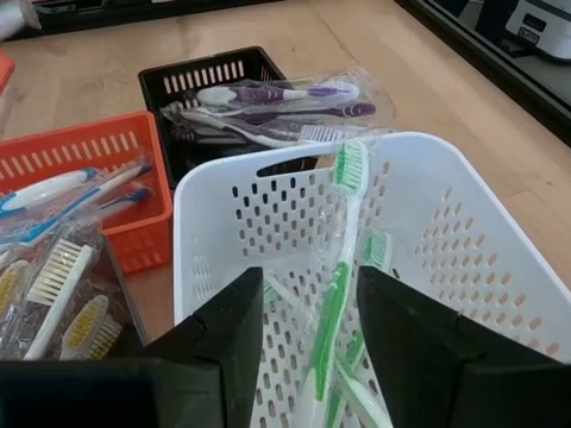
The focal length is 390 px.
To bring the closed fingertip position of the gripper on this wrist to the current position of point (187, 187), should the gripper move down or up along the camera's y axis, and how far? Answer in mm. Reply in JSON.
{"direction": "up", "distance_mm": 32}

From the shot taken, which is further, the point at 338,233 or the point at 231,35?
the point at 231,35

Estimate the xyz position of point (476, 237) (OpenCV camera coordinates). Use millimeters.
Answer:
(93, 11, 191)

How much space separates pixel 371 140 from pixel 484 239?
74mm

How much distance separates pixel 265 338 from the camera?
21.8 cm

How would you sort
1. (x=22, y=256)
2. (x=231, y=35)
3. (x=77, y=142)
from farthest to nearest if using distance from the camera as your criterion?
(x=231, y=35)
(x=77, y=142)
(x=22, y=256)

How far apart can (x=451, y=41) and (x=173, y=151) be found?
13.69 inches

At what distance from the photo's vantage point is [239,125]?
0.906 feet

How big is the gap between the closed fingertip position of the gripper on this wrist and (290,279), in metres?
0.137

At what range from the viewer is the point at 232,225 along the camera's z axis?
0.226m

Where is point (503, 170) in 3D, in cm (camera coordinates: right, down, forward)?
(17.6, -3.5, 31.5)

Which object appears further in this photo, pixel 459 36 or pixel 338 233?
pixel 459 36

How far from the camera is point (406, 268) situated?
24.8 cm

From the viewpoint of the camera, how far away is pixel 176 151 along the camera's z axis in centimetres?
32.0

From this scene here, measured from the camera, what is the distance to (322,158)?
0.218 meters

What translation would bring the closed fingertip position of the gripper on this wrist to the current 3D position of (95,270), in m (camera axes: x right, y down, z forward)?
(-0.095, 0.007, 0.066)

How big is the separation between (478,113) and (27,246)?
37.5cm

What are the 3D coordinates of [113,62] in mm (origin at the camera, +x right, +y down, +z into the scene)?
(-204, -180, 447)

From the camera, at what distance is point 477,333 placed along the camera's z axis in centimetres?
6.7

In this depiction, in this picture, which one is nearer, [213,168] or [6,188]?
[213,168]

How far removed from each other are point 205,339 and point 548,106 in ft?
1.275

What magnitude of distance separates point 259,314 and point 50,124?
0.375 m

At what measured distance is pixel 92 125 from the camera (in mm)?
272

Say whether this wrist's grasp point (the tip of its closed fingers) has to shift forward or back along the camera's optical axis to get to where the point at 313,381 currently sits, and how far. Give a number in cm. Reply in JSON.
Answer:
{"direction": "forward", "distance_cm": 5.1}

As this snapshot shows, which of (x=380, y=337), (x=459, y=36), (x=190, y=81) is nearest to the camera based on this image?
(x=380, y=337)

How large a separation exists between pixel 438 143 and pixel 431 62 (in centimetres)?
27.1

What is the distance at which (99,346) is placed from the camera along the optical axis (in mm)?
195
